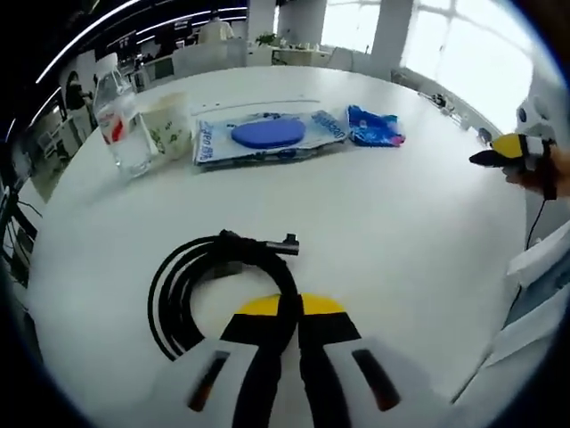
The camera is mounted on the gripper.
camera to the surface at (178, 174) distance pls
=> That's 203 mm.
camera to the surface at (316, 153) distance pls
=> That's 243 mm.
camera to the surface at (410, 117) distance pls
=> That's 437 mm.
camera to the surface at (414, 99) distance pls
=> That's 695 mm.
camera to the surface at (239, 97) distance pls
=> That's 376 mm.
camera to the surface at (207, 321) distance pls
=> That's 112 mm.
